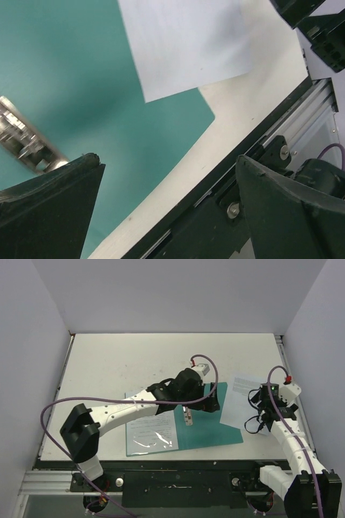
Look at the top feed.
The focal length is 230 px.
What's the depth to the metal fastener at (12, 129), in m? about 0.237 metres
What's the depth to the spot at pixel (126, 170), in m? about 0.305 metres
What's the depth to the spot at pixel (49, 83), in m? about 0.251 metres
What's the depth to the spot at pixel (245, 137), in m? about 0.416 metres
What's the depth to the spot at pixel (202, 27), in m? about 0.346 metres
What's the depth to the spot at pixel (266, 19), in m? about 0.416 metres
